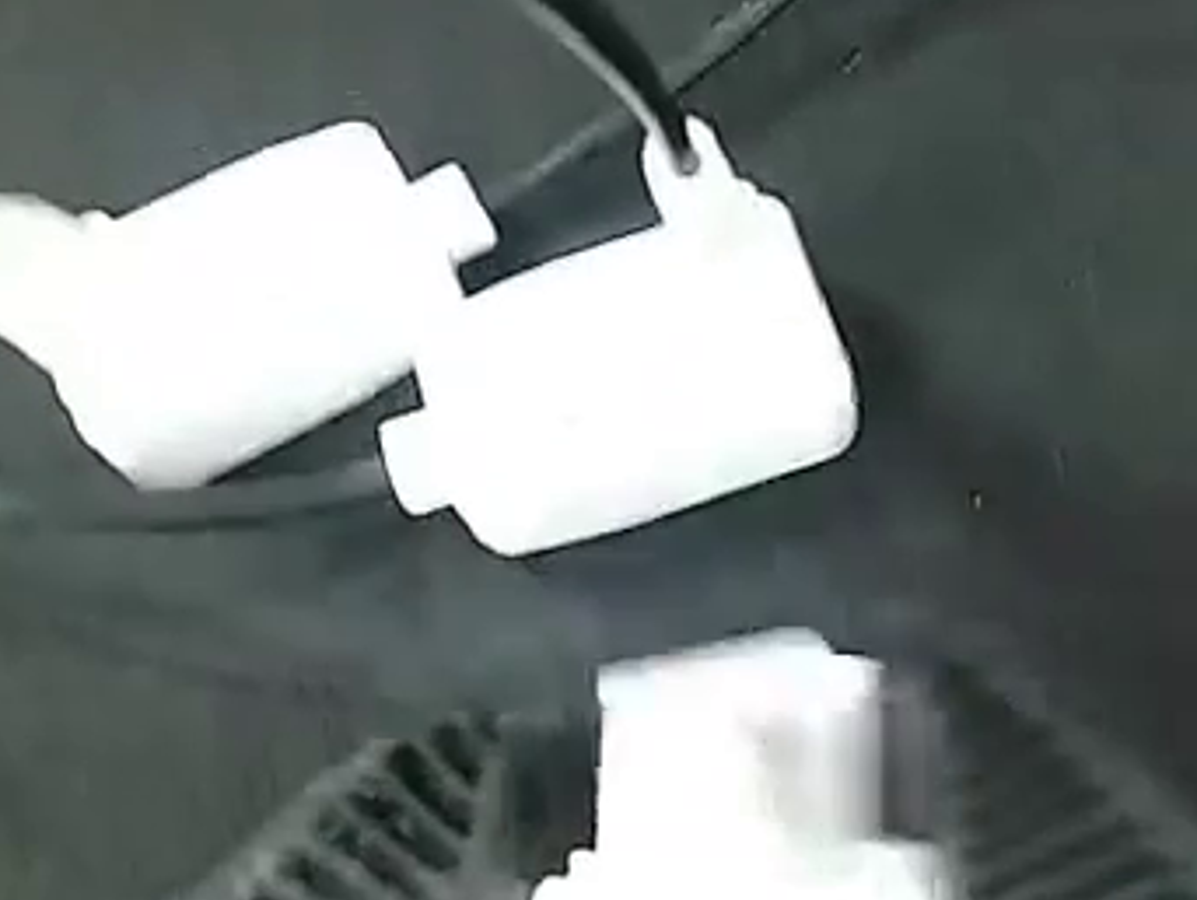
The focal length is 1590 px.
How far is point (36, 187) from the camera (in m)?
0.22
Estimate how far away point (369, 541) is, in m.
0.20
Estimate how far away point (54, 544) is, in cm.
20.6
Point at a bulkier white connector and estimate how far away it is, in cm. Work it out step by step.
Location: (201, 327)
Edge pixels: (167, 196), (172, 484)
Apparent span = sqrt((172 - 167)^2 + (484 - 196)^2) = 288 px
Physical span ≈ 3.6 cm
Distance from the camera = focal length * physical span / apparent span = 1590 * 3.6 / 288 = 19.9 cm
